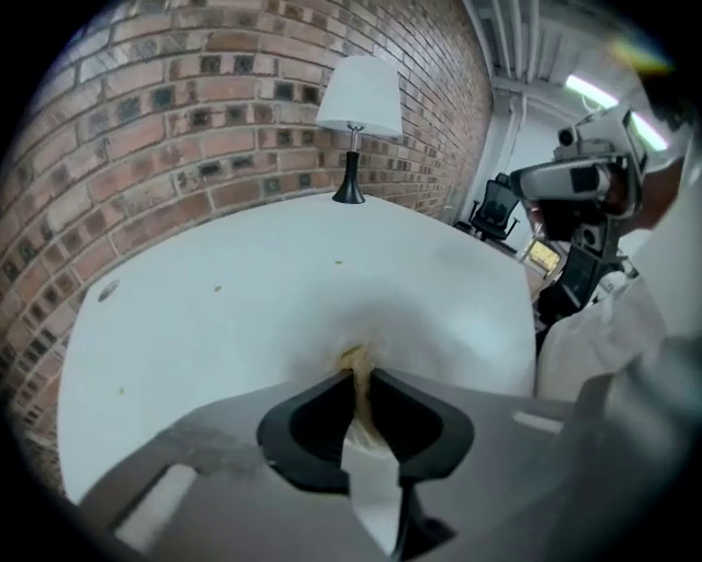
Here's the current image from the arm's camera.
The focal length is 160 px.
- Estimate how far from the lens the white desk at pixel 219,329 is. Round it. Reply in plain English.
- Relative to the camera, the white desk at pixel 219,329 sits at a depth of 5 inches.
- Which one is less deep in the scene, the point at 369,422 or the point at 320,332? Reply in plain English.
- From the camera's viewpoint, the closer of the point at 369,422 and the point at 320,332 is the point at 369,422.
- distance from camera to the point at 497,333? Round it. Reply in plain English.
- From where the picture was taken, the point at 497,333 is about 6 inches away.
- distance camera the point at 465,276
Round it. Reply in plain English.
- From the viewpoint of this photo, the point at 465,276 is 9 inches away.
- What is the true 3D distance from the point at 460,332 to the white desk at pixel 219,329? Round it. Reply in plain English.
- The point at 460,332 and the white desk at pixel 219,329 sit about 9 inches from each other.
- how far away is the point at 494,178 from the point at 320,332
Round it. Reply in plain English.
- The point at 494,178 lies at a distance from the point at 320,332 of about 140 inches.
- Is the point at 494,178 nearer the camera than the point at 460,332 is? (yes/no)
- no
